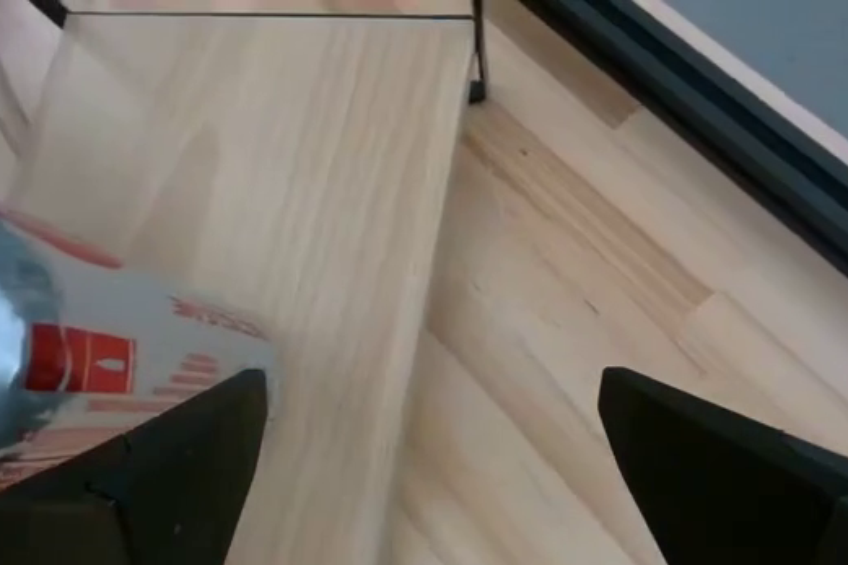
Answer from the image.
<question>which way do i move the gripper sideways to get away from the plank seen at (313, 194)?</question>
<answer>right</answer>
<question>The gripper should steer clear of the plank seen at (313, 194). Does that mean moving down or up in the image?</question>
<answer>down</answer>
